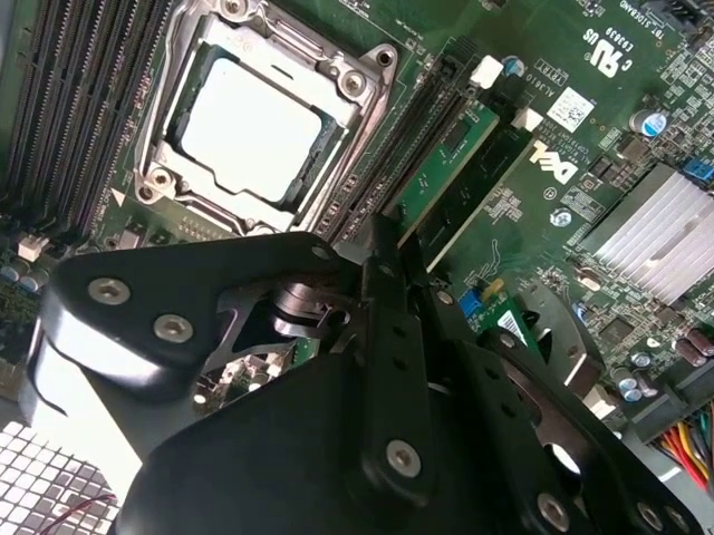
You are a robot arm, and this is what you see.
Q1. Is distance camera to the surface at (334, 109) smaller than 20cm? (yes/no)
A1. Yes.

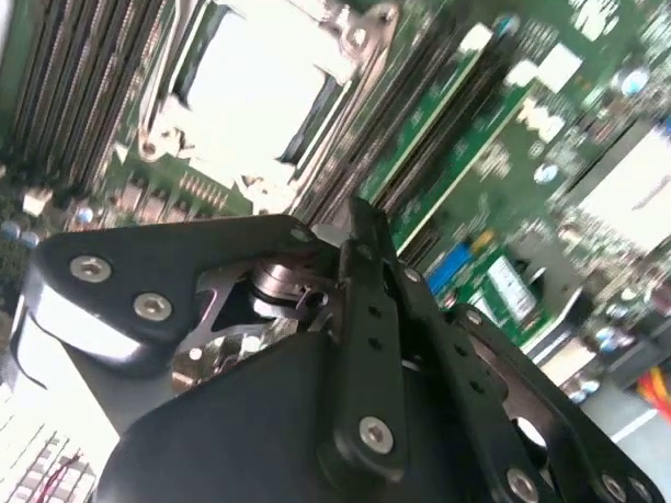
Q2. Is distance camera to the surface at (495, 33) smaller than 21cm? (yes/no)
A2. Yes.

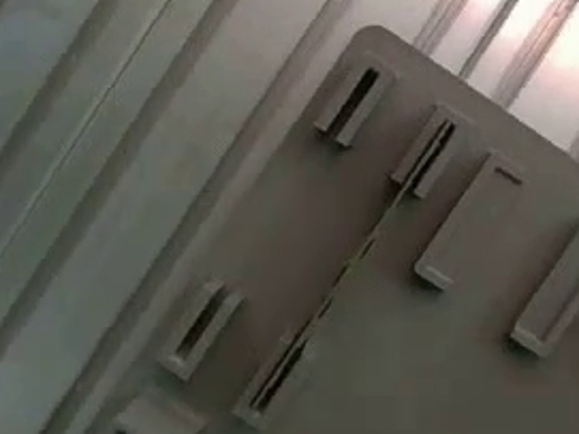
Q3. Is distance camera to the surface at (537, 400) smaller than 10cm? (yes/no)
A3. No.

